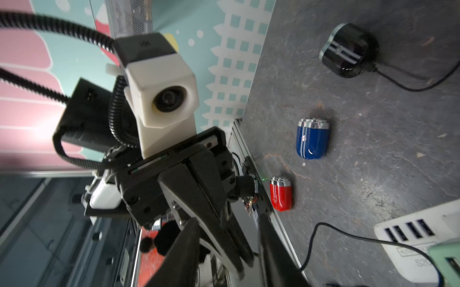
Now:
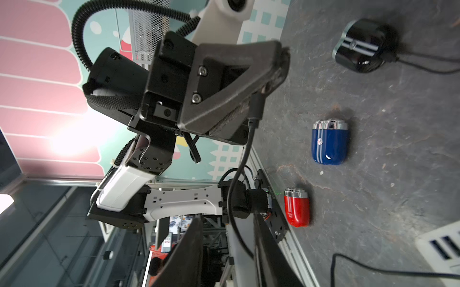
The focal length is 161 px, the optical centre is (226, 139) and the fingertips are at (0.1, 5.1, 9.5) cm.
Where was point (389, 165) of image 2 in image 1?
[361, 163]
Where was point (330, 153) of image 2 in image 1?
[313, 149]
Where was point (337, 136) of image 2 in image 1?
[319, 135]
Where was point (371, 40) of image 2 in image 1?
[355, 48]
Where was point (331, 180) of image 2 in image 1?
[312, 171]
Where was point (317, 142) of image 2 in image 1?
[301, 138]
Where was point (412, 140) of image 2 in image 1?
[380, 144]
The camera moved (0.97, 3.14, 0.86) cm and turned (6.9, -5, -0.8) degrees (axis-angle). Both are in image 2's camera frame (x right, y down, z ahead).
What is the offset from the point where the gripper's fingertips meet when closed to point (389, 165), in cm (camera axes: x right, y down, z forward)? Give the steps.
Same point in image 1: (361, 163)
Lens distortion: small
Without the rotation = (361, 163) rotated by (-6.9, 5, 0.8) degrees = (391, 188)
Parallax in y = 188 - 165 = 23 px
Pixels from centre = 188 - 139 = 49 px
Depth = (focal length · move down - pixels from centre · move ahead) / parallax = (161 · 3.14 - 49 · 0.86) / 23 = (505.54 - 42.14) / 23 = 463.4 / 23 = 20.1 cm
Right of the camera ≈ 20.5 cm
Down from the camera ≈ 3.2 cm
From the fingertips = (right, down, depth) - fingertips = (20.5, 3.2, 20.1) - (0.1, 5.1, 9.5) = (20.4, -1.9, 10.6) cm
Between the fingers? no
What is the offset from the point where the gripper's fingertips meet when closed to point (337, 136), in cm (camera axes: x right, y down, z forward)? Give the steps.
Same point in image 1: (319, 135)
Lens distortion: small
Without the rotation = (319, 135) rotated by (-6.9, 5, 0.8) degrees = (339, 156)
Parallax in y = 156 - 136 = 20 px
Pixels from centre = 156 - 139 = 17 px
Depth = (focal length · move down - pixels from centre · move ahead) / parallax = (161 · 3.14 - 17 · 0.86) / 20 = (505.54 - 14.62) / 20 = 490.92 / 20 = 24.5 cm
Right of the camera ≈ 17.0 cm
Down from the camera ≈ -0.3 cm
From the fingertips = (right, down, depth) - fingertips = (17.0, -0.3, 24.5) - (0.1, 5.1, 9.5) = (16.9, -5.4, 15.0) cm
Between the fingers? no
